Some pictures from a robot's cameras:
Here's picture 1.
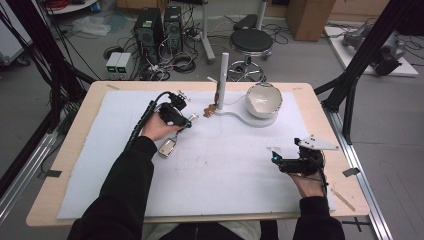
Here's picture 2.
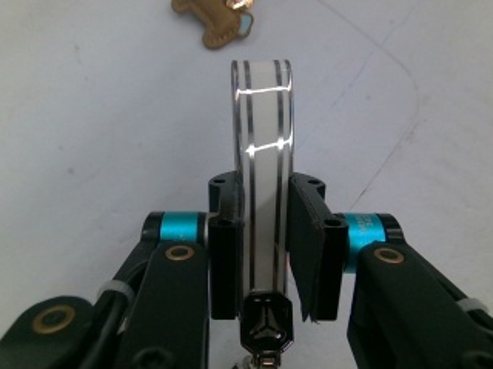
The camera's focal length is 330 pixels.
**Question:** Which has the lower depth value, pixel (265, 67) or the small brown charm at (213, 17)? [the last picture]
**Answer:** Pixel (265, 67).

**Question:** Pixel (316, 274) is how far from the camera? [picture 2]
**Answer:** 0.078 meters.

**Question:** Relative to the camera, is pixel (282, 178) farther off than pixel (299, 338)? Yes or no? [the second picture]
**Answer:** No.

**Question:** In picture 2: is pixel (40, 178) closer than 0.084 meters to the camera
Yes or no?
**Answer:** No.

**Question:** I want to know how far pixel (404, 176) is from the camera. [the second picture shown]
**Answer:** 0.162 meters.

